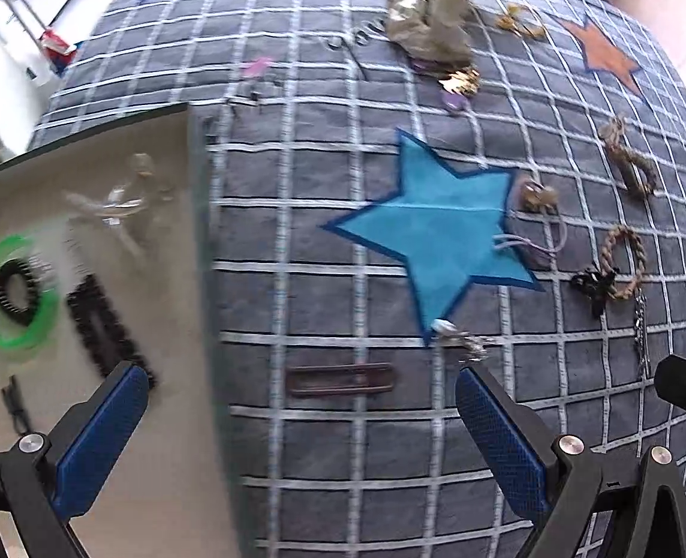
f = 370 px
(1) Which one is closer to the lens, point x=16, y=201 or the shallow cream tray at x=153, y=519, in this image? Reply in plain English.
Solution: In this photo, of point x=16, y=201 and the shallow cream tray at x=153, y=519, the one closer to the camera is the shallow cream tray at x=153, y=519.
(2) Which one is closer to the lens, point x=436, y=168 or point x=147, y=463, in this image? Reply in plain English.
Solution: In this photo, of point x=436, y=168 and point x=147, y=463, the one closer to the camera is point x=147, y=463.
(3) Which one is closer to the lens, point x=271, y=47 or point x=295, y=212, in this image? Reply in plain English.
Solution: In this photo, of point x=271, y=47 and point x=295, y=212, the one closer to the camera is point x=295, y=212.
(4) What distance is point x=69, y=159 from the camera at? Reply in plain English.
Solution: Point x=69, y=159 is at a depth of 19.1 cm.
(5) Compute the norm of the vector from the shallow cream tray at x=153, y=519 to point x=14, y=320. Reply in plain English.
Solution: The segment joining the shallow cream tray at x=153, y=519 and point x=14, y=320 has a length of 15.7 cm.
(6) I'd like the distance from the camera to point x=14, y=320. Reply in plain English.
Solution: Relative to the camera, point x=14, y=320 sits at a depth of 17.2 cm.
